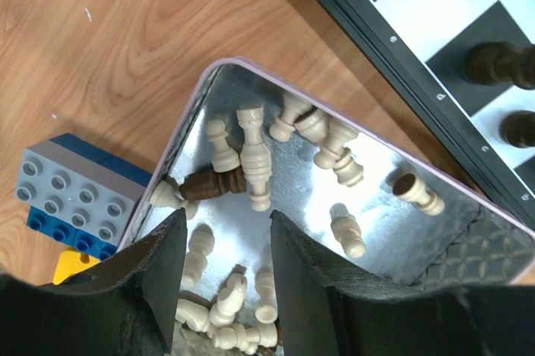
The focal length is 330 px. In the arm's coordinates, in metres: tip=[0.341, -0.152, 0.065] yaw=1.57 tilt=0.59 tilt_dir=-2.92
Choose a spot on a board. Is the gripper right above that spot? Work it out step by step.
Board: at (416, 34)
Where the gripper would land: (237, 191)
Error right in the image: about 0.079 m
Error up in the image: about 0.081 m
Image right, in the arm's axes = (cos(yaw), sin(yaw)) = (cos(1.57), sin(1.57)) = (0.001, 1.000)
Image up, in the arm's axes = (-sin(yaw), cos(yaw)) = (-1.000, 0.001)
Move = error right * image right + error up * image up = 0.079 * (0.001, 1.000) + 0.081 * (-1.000, 0.001) = (-0.081, 0.079) m
Target = tip + move = (0.341, -0.152) + (-0.081, 0.079) = (0.260, -0.073) m
Length of the move = sqrt((-0.081)^2 + 0.079^2) = 0.113 m
Lined up (within 0.02 m)? 0.113 >= 0.02, so no
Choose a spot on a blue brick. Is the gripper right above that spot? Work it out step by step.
Blue brick: at (74, 144)
Where the gripper would land: (237, 191)
Error right in the image: about -0.100 m
Error up in the image: about 0.021 m
Image right, in the arm's axes = (cos(yaw), sin(yaw)) = (cos(1.57), sin(1.57)) = (0.001, 1.000)
Image up, in the arm's axes = (-sin(yaw), cos(yaw)) = (-1.000, 0.001)
Move = error right * image right + error up * image up = -0.100 * (0.001, 1.000) + 0.021 * (-1.000, 0.001) = (-0.021, -0.100) m
Target = tip + move = (0.341, -0.152) + (-0.021, -0.100) = (0.320, -0.252) m
Length of the move = sqrt((-0.021)^2 + (-0.100)^2) = 0.102 m
Lined up (within 0.02 m)? 0.102 >= 0.02, so no
